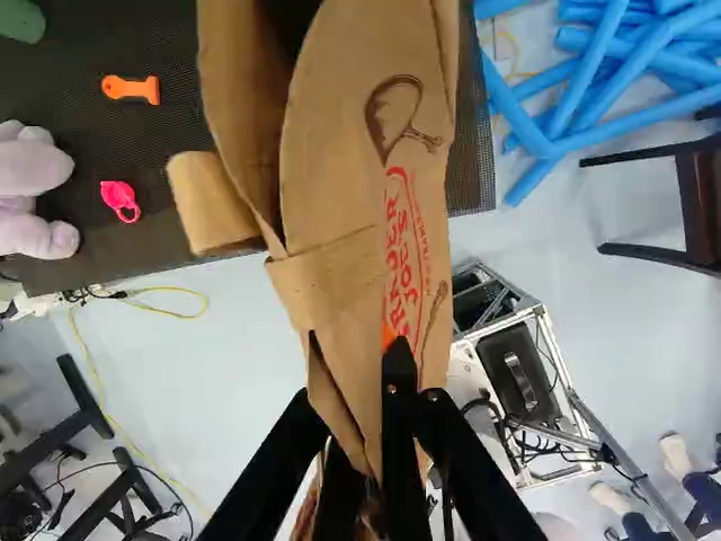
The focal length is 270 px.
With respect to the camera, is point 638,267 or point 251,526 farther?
point 638,267

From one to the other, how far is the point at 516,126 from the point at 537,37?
0.346 meters

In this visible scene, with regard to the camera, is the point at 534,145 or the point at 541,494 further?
the point at 541,494

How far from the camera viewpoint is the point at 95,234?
56.6 centimetres

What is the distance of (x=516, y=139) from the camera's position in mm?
974

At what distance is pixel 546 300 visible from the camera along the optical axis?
1.162m

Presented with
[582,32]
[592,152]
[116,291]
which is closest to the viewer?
[582,32]

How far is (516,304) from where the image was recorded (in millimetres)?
675

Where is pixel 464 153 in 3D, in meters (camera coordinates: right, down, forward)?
(0.159, -0.217, 0.463)

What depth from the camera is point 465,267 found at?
115.2 centimetres

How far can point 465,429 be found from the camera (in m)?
0.108

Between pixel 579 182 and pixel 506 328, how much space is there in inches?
29.77

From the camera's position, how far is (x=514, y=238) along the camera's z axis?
110.6cm

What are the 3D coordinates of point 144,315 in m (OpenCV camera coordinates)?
(-1.168, 0.178, 1.367)

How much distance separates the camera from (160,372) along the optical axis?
4.812ft

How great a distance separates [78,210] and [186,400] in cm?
133.6

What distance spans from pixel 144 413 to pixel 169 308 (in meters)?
0.766
